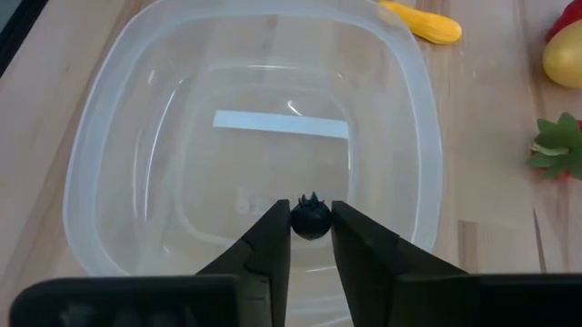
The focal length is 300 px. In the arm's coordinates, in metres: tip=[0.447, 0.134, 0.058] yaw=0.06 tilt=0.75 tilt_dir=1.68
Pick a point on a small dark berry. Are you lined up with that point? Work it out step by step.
Small dark berry: pixel (309, 218)
Where the gripper would land if lowered vertically: (318, 212)
Gap right in the picture ≈ -0.003 m
Gap up in the picture ≈ -0.003 m
Picture right, in the arm's axes = (cos(yaw), sin(yaw)) = (cos(0.06), sin(0.06)) = (0.998, 0.060)
Picture up, in the arm's axes = (-sin(yaw), cos(yaw)) = (-0.060, 0.998)
Move = gap right · picture right + gap up · picture up = -0.003 · (0.998, 0.060) + (-0.003) · (-0.060, 0.998) = (-0.003, -0.003) m
New position = tip + move = (0.447, 0.134) + (-0.003, -0.003) = (0.444, 0.131) m
Length of the move = √((-0.003)² + (-0.003)²) = 0.004 m
Lined up (within 0.02 m)? 0.004 < 0.02, so yes
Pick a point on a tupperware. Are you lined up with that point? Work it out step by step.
Tupperware: pixel (119, 119)
Where the gripper would land if lowered vertically: (318, 212)
Gap right in the picture ≈ -0.128 m
Gap up in the picture ≈ 0.078 m
Picture right, in the arm's axes = (cos(yaw), sin(yaw)) = (cos(0.06), sin(0.06)) = (0.998, 0.060)
Picture up, in the arm's axes = (-sin(yaw), cos(yaw)) = (-0.060, 0.998)
Move = gap right · picture right + gap up · picture up = -0.128 · (0.998, 0.060) + 0.078 · (-0.060, 0.998) = (-0.132, 0.070) m
New position = tip + move = (0.447, 0.134) + (-0.132, 0.070) = (0.315, 0.204) m
Length of the move = √((-0.132)² + 0.070²) = 0.149 m
Lined up (within 0.02 m)? 0.149 ≥ 0.02, so no
